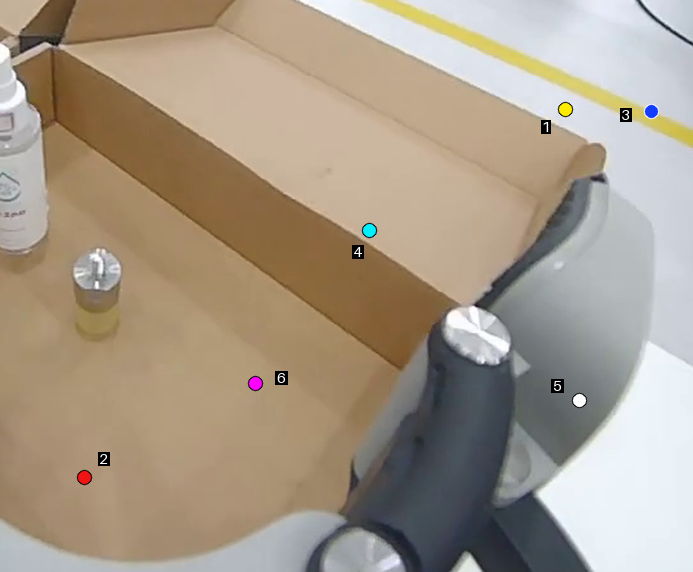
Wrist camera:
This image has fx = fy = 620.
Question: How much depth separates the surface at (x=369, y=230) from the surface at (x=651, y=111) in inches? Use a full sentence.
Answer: The depth gap between the surface at (x=369, y=230) and the farther surface at (x=651, y=111) is 57.6 inches.

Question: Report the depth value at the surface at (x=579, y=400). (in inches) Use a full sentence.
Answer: Along the camera's viewing axis, the surface at (x=579, y=400) is 4.0 inches out.

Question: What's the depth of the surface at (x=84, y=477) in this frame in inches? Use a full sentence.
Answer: The camera sees the surface at (x=84, y=477) at a depth of 11.6 inches.

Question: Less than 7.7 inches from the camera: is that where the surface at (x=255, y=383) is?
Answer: No.

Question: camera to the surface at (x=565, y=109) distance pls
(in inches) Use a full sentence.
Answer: From where the picture was taken, the surface at (x=565, y=109) is about 67.3 inches away.

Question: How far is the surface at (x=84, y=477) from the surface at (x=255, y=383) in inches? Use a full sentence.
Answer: The segment joining the surface at (x=84, y=477) and the surface at (x=255, y=383) has a length of 4.0 inches.

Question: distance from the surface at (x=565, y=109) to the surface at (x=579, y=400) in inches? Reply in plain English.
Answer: Straight-line distance, the surface at (x=565, y=109) to the surface at (x=579, y=400): 69.1 inches.

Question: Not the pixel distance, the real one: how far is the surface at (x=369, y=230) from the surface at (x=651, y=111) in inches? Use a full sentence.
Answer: Between the surface at (x=369, y=230) and the surface at (x=651, y=111), the distance is 67.8 inches.

